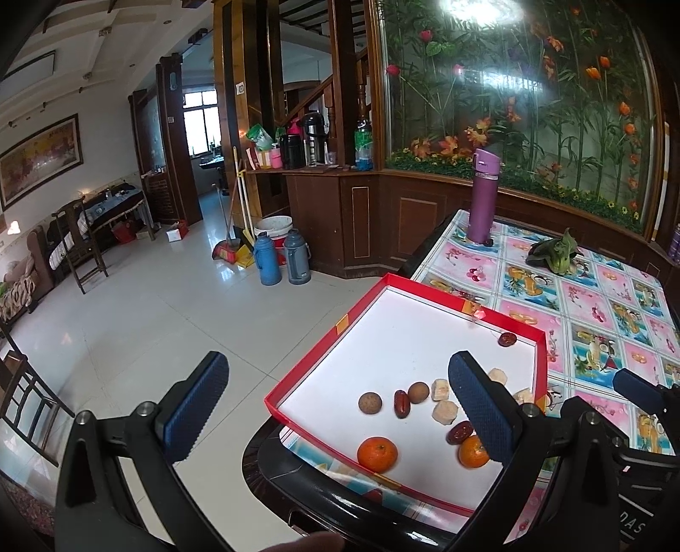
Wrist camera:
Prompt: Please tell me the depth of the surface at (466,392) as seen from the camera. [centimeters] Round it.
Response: 9 cm

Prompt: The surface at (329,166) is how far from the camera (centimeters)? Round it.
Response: 155 cm

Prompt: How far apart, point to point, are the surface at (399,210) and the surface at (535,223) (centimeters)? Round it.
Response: 80 cm

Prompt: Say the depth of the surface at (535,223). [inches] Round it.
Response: 42 in

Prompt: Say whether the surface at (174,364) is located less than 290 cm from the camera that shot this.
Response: Yes

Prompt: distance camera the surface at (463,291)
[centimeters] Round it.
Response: 41 cm

